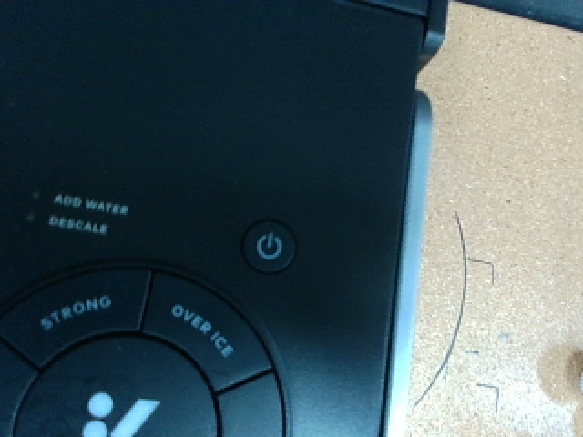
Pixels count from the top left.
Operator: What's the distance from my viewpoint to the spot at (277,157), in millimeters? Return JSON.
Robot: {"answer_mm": 129}
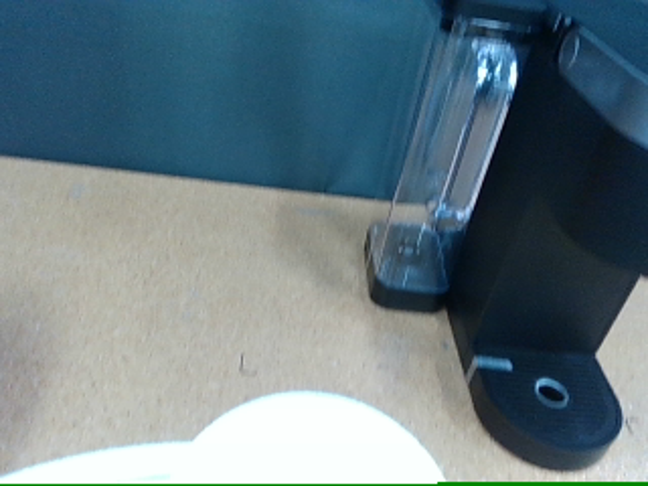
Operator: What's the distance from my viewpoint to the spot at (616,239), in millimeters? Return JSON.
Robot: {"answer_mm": 385}
